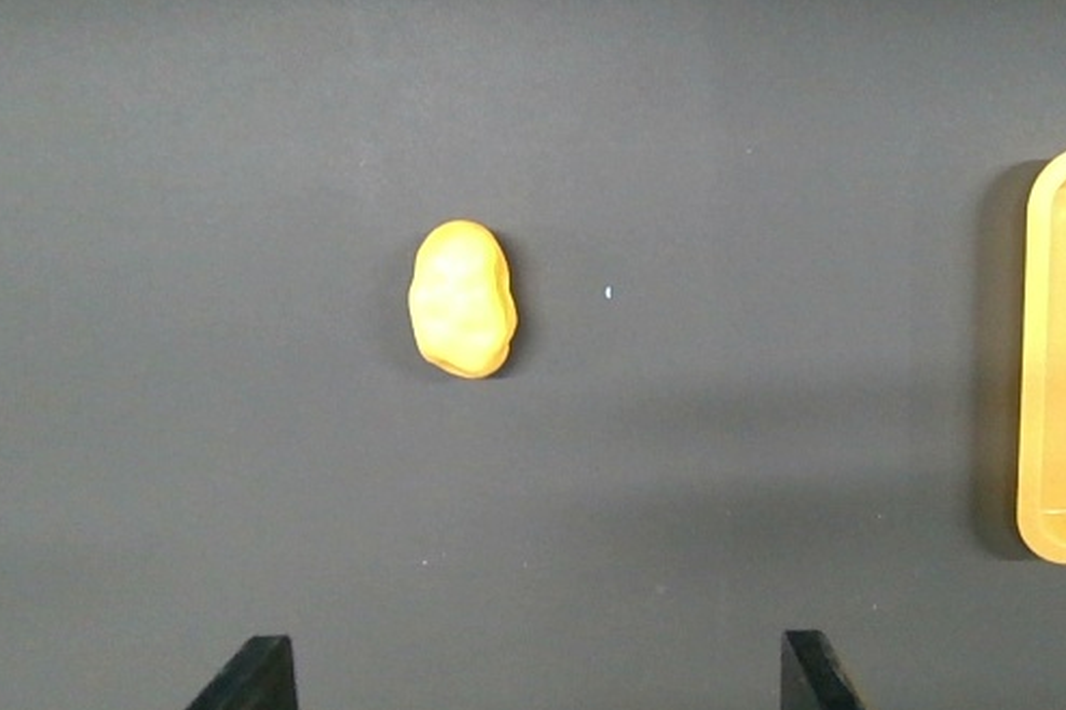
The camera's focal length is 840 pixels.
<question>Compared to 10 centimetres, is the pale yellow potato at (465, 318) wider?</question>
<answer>no</answer>
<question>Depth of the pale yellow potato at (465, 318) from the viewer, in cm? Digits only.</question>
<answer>48.9</answer>
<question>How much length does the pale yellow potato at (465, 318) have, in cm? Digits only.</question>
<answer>9.2</answer>
